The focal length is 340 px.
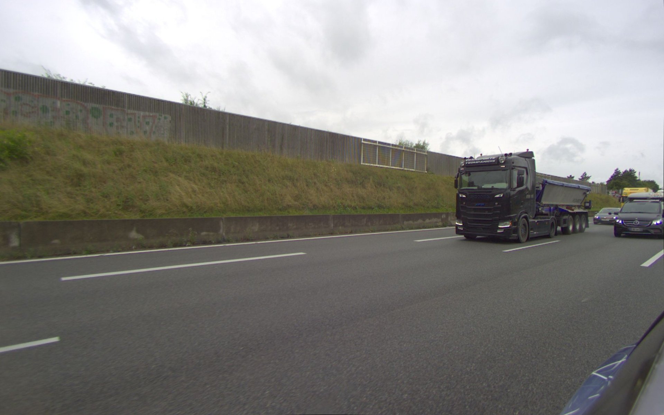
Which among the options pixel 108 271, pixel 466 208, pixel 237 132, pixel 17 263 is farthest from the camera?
pixel 237 132

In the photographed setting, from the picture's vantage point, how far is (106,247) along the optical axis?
10713mm

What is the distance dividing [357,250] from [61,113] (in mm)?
16801

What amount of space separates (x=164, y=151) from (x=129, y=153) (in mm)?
1821

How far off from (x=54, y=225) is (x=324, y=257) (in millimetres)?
7883

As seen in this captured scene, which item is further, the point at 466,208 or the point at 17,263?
the point at 466,208

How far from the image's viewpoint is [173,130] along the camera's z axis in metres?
20.9

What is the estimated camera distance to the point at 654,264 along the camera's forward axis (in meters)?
8.76

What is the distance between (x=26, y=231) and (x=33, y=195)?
3.95 metres

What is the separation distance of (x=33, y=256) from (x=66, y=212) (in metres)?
3.54

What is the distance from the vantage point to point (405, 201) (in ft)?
88.7

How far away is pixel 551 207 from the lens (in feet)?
59.2

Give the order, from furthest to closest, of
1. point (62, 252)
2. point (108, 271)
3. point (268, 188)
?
point (268, 188) > point (62, 252) > point (108, 271)

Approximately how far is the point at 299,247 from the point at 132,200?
773 cm

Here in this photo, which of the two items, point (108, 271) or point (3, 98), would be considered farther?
point (3, 98)

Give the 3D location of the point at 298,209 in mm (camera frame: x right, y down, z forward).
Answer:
(-1660, 341, 19847)

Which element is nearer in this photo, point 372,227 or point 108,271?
point 108,271

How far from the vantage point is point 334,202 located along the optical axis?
22.2 metres

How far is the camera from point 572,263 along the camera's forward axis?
888cm

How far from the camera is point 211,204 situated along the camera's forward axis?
1650 cm

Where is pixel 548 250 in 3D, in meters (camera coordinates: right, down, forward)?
(7.34, 1.52, 11.40)

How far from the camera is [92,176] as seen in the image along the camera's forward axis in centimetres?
1461

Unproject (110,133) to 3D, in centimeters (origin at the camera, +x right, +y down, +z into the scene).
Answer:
(-1184, -370, 1876)
